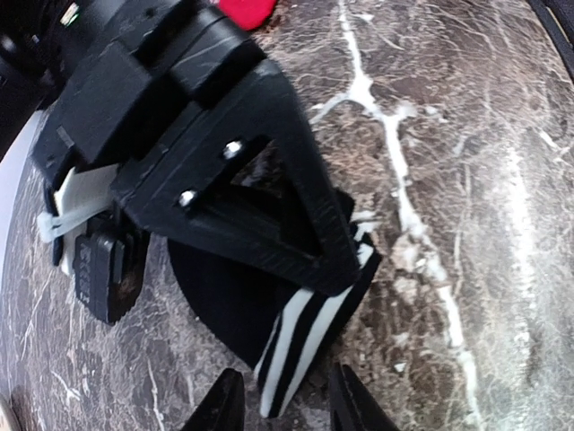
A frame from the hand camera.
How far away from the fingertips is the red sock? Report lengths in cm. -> 22.3 centimetres.
